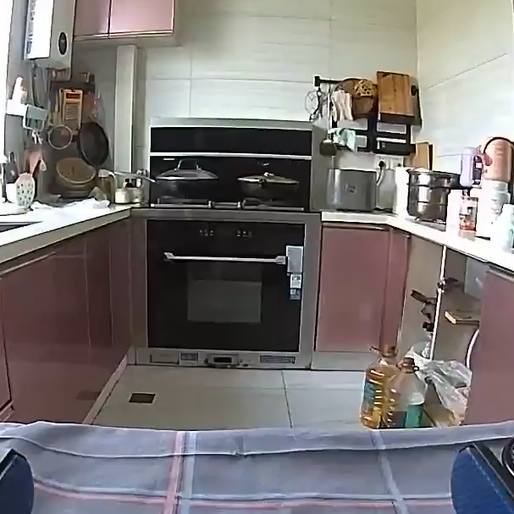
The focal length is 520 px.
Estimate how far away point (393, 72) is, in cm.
278.8
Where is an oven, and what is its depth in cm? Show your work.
Pixel: (229, 277)
Endpoints: (147, 285), (317, 290)
Span in pixels = √((317 − 147)² + (290 − 285)²) = 170 px
True span ≈ 82.7 cm
Distance = focal length × true span / span in pixels = 520 × 82.7 / 170 = 253.0 cm
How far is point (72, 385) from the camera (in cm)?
167.8
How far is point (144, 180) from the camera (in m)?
2.79
